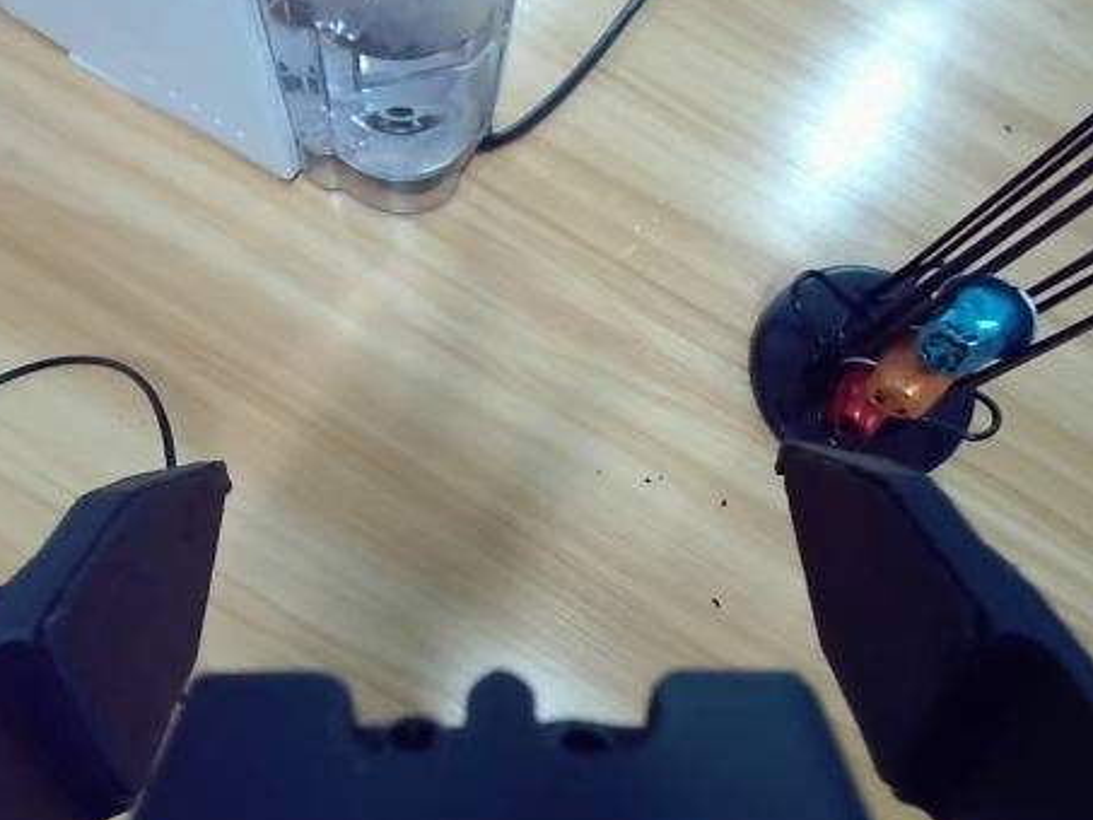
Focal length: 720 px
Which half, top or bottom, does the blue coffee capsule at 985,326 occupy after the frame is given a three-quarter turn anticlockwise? bottom
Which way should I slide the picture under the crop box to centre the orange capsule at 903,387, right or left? left
